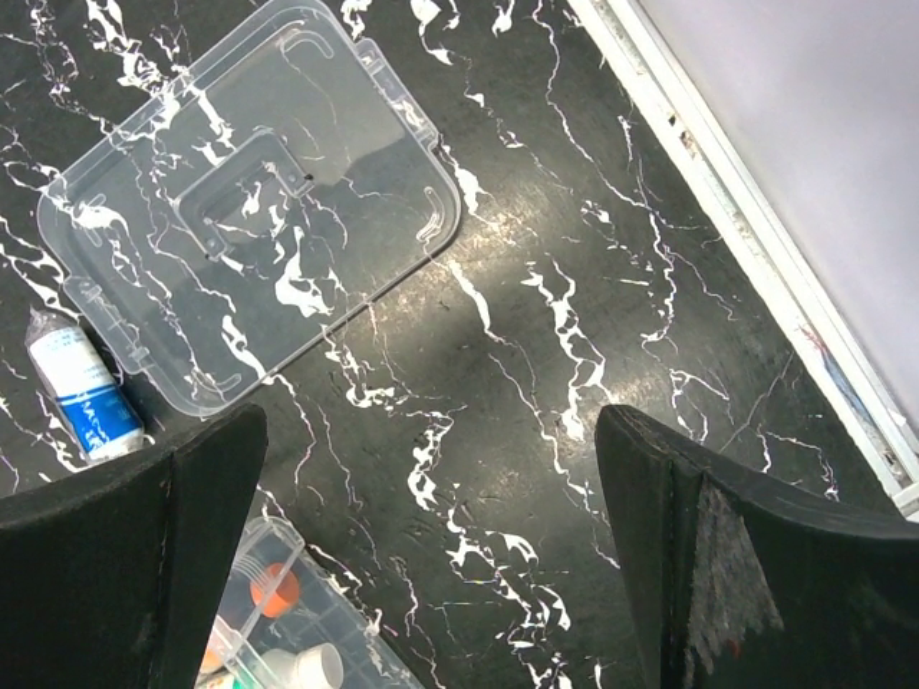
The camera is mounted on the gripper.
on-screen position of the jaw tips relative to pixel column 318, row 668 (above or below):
above
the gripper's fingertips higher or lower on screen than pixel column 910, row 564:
higher
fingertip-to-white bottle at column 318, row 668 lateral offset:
left by 8 centimetres
